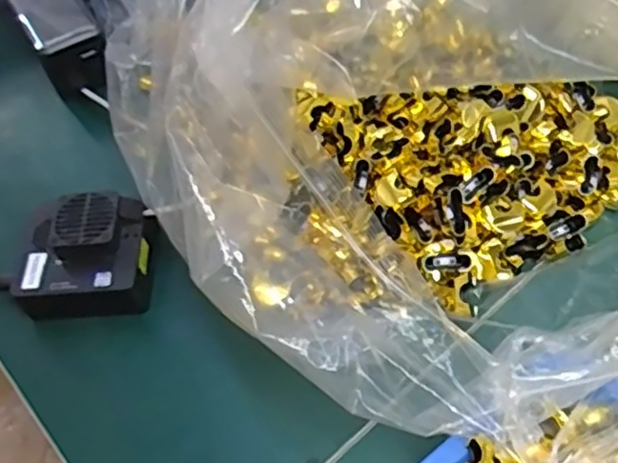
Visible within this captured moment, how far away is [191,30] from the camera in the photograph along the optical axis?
0.342 m

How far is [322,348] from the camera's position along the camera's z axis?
32.0 centimetres

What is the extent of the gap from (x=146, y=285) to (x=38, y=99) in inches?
9.05

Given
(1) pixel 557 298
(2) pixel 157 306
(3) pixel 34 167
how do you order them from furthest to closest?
(3) pixel 34 167 > (2) pixel 157 306 > (1) pixel 557 298

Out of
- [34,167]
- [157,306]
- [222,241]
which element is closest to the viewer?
[222,241]

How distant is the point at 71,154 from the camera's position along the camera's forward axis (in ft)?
1.740

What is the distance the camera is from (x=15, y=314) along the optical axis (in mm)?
440

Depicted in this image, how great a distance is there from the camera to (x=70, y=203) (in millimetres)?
431

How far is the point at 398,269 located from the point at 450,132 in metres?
0.108

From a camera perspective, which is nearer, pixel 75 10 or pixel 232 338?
pixel 232 338

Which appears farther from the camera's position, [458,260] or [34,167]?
[34,167]

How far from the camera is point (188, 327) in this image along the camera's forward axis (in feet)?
1.408

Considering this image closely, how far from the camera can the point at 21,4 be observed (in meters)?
0.565

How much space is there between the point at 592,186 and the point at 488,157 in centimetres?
7.8

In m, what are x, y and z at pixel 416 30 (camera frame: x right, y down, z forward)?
(0.081, -0.152, 0.488)

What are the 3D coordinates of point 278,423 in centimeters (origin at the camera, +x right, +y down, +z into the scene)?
(-1.8, 11.4, 38.8)

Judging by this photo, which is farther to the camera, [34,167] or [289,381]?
[34,167]

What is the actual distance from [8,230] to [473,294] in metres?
0.323

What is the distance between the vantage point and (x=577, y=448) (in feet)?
0.984

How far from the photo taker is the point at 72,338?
439mm

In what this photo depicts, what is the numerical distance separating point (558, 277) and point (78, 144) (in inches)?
14.93

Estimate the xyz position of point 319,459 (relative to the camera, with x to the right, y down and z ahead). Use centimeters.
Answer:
(0.6, 13.0, 37.0)

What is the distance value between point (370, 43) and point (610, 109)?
0.605 ft
